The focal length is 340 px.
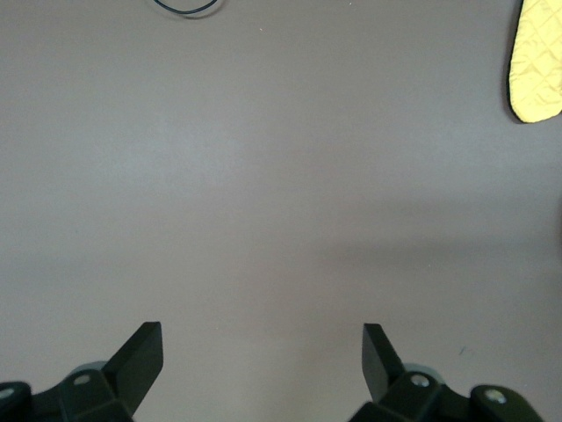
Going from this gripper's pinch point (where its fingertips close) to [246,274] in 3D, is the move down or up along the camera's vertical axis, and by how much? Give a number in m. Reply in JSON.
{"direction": "down", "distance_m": 0.047}

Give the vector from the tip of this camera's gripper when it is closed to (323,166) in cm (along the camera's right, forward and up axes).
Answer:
(8.0, 43.5, 14.7)

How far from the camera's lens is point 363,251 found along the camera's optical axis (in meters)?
0.616

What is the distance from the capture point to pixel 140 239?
2.038 feet

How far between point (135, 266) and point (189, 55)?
389 millimetres

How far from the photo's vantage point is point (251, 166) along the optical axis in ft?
1.973

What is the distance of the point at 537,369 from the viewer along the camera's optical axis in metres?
0.636

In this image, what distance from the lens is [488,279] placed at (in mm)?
617

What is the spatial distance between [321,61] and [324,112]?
87mm

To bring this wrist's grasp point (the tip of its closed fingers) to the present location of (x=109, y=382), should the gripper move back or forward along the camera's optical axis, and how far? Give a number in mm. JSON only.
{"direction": "back", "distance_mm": 50}

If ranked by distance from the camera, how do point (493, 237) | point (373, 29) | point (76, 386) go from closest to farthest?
1. point (76, 386)
2. point (373, 29)
3. point (493, 237)

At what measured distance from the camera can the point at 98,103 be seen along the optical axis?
59.4 cm

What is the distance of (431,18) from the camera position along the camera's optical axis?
567 mm

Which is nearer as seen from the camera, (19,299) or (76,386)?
(76,386)

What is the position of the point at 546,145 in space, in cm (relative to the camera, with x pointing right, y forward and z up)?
(45.8, 58.8, 12.1)

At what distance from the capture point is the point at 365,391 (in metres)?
0.647

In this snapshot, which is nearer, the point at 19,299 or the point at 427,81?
the point at 427,81

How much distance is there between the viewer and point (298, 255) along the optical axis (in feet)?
2.029

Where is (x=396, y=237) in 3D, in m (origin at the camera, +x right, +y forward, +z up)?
(0.203, 0.612, -0.041)

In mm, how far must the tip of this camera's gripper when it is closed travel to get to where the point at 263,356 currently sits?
522

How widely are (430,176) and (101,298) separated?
0.644m

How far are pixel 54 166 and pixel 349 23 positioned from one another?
57.5 centimetres

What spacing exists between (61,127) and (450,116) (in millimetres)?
686

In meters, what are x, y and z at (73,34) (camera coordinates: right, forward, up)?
(-0.363, 0.581, 0.310)

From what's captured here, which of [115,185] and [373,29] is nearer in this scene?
[373,29]

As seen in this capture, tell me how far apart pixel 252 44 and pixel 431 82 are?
31.3 centimetres

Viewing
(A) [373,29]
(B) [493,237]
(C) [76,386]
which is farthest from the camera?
(B) [493,237]
